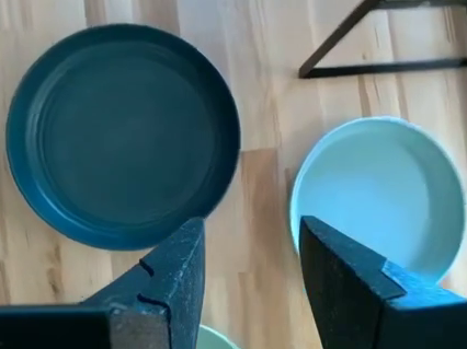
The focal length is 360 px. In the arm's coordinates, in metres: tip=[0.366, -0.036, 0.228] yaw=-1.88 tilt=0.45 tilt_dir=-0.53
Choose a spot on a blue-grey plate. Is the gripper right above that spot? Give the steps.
Blue-grey plate: at (123, 126)
Spot straight below the gripper: (206, 210)
Gap right in the image ~ -0.078 m
Gap up in the image ~ 0.078 m
Image right, in the arm's axes = (cos(yaw), sin(yaw)) = (cos(-1.88), sin(-1.88)) = (-0.304, -0.953)
Image up, in the arm's axes = (-sin(yaw), cos(yaw)) = (0.953, -0.304)
Move = gap right * image right + gap up * image up = -0.078 * (-0.304, -0.953) + 0.078 * (0.953, -0.304) = (0.098, 0.051) m
New position = tip + move = (0.366, -0.036) + (0.098, 0.051) = (0.464, 0.015) m
Distance to move = sqrt(0.098**2 + 0.051**2) = 0.110 m
Lined up (within 0.02 m)? 0.110 >= 0.02, so no
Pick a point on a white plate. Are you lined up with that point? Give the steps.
White plate: at (376, 186)
Spot straight below the gripper: (206, 210)
Gap right in the image ~ 0.176 m
Gap up in the image ~ 0.024 m
Image right, in the arm's axes = (cos(yaw), sin(yaw)) = (cos(-1.88), sin(-1.88)) = (-0.304, -0.953)
Image up, in the arm's axes = (-sin(yaw), cos(yaw)) = (0.953, -0.304)
Move = gap right * image right + gap up * image up = 0.176 * (-0.304, -0.953) + 0.024 * (0.953, -0.304) = (-0.031, -0.175) m
New position = tip + move = (0.366, -0.036) + (-0.031, -0.175) = (0.335, -0.211) m
Distance to move = sqrt((-0.031)**2 + (-0.175)**2) = 0.178 m
Lined up (within 0.02 m)? 0.178 >= 0.02, so no
